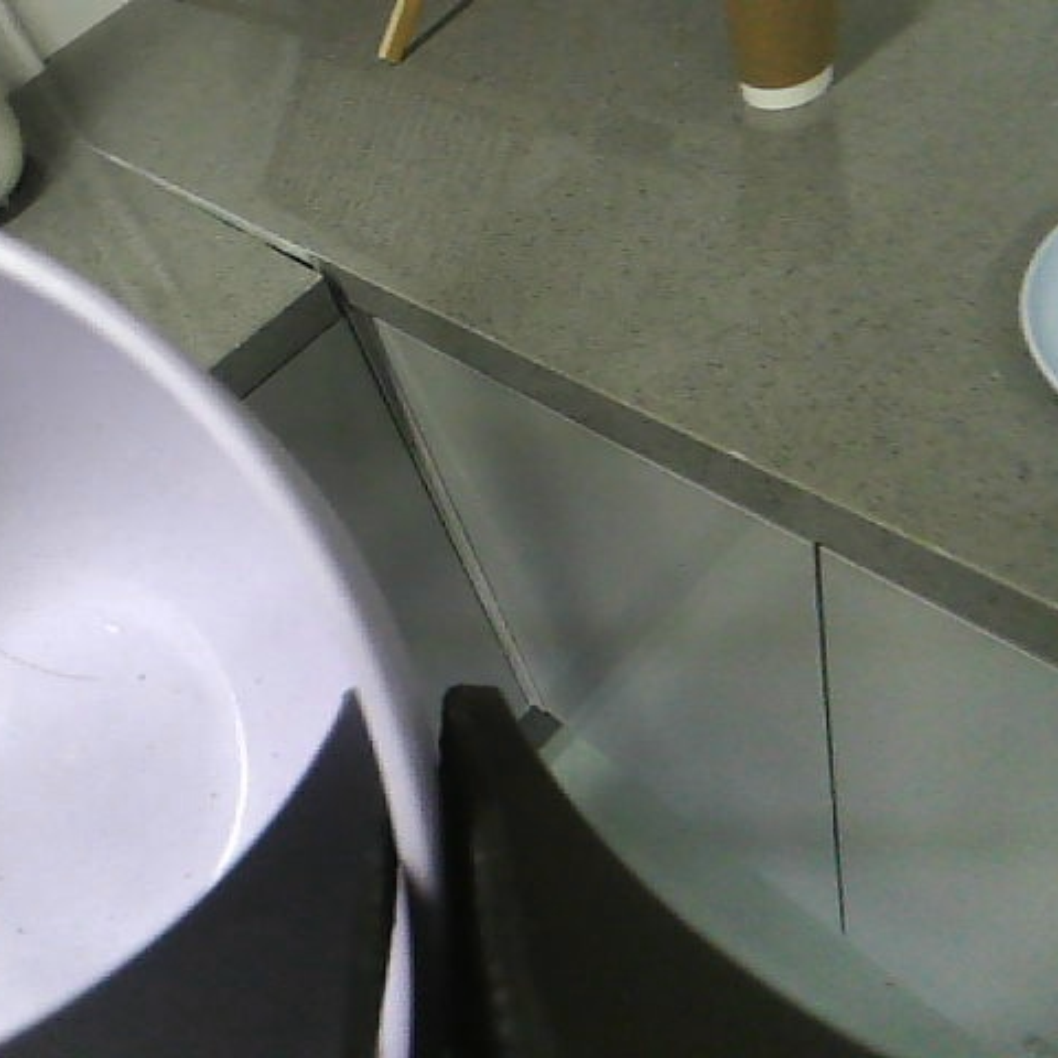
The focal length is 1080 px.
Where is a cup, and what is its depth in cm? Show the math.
Location: (783, 38)
Edge pixels: (735, 55), (834, 55)
Apparent span = 834 - 735 = 99 px
True span: about 6.2 cm
Distance = focal length * true span / apparent span = 1080 * 6.2 / 99 = 67.6 cm
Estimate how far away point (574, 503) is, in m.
0.776
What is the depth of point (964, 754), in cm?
62.4
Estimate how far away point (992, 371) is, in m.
0.544
